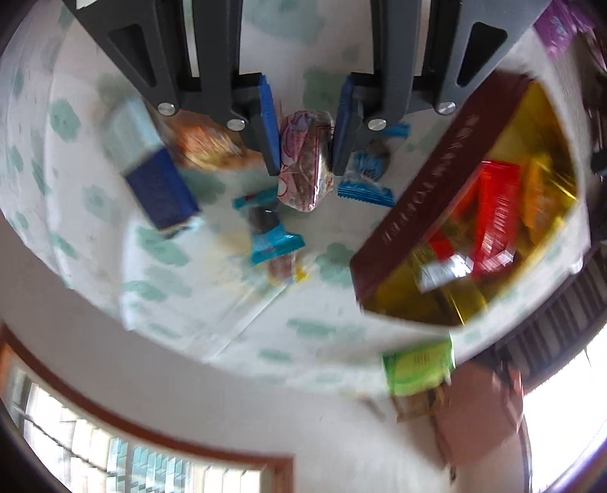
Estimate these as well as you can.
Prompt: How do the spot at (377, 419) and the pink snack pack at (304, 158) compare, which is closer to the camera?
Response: The pink snack pack at (304, 158)

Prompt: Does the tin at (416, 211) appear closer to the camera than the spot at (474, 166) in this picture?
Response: No

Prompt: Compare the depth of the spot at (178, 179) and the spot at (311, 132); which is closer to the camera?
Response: The spot at (311, 132)

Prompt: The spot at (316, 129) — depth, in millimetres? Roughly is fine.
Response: 95 millimetres

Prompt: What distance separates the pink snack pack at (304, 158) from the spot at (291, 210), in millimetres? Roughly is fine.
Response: 87 millimetres

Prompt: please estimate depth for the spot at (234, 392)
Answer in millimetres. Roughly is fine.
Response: 870 millimetres

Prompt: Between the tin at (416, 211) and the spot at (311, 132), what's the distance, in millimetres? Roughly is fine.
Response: 99 millimetres

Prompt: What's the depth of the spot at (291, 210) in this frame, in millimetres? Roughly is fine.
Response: 183 millimetres

